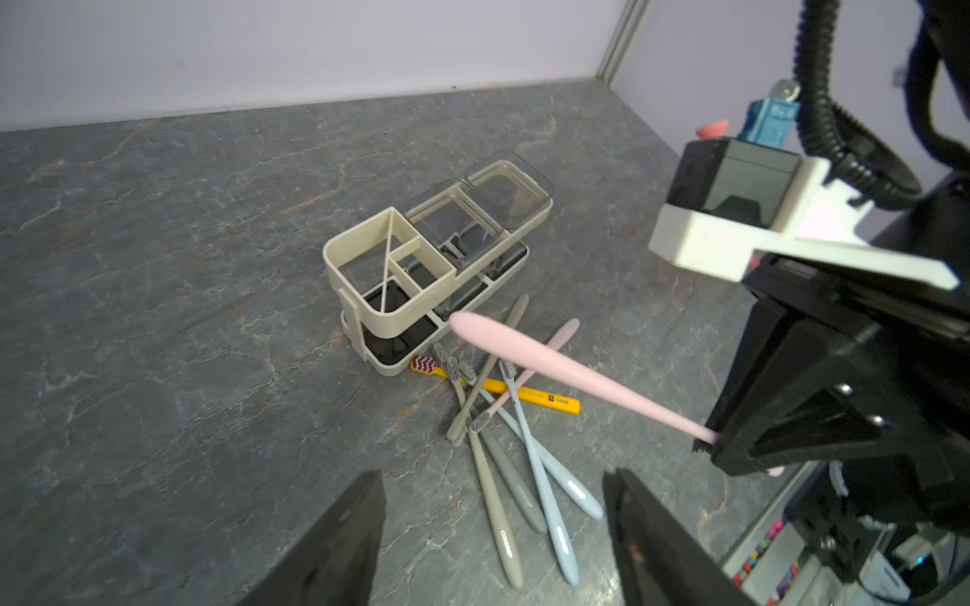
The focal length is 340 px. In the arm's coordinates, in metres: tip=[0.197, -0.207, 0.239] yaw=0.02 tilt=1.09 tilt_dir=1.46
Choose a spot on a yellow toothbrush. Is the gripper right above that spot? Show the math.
Yellow toothbrush: at (524, 391)
Where the gripper would land: (424, 529)
Offset right in the image ≈ 0.089 m
Offset up in the image ≈ 0.112 m
Image right, in the arm's axes = (cos(yaw), sin(yaw)) = (cos(0.02), sin(0.02)) = (1.000, 0.020)
Image up, in the arm's axes = (-sin(yaw), cos(yaw)) = (-0.020, 1.000)
Move = offset right * image right + offset up * image up = 0.089 * (1.000, 0.020) + 0.112 * (-0.020, 1.000) = (0.087, 0.114) m
Target = tip + move = (0.197, -0.207) + (0.087, 0.114) = (0.284, -0.093) m
Distance to move = sqrt(0.087^2 + 0.114^2) = 0.143 m
Lined up (within 0.02 m)? 0.143 >= 0.02, so no
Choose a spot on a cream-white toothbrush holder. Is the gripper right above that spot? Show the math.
Cream-white toothbrush holder: at (336, 262)
Where the gripper would land: (424, 529)
Offset right in the image ≈ -0.095 m
Offset up in the image ≈ 0.164 m
Image right, in the arm's axes = (cos(yaw), sin(yaw)) = (cos(0.02), sin(0.02)) = (1.000, 0.020)
Image up, in the arm's axes = (-sin(yaw), cos(yaw)) = (-0.020, 1.000)
Move = offset right * image right + offset up * image up = -0.095 * (1.000, 0.020) + 0.164 * (-0.020, 1.000) = (-0.098, 0.162) m
Target = tip + move = (0.197, -0.207) + (-0.098, 0.162) = (0.099, -0.045) m
Distance to move = sqrt((-0.098)^2 + 0.162^2) = 0.189 m
Lined up (within 0.02 m)? 0.189 >= 0.02, so no
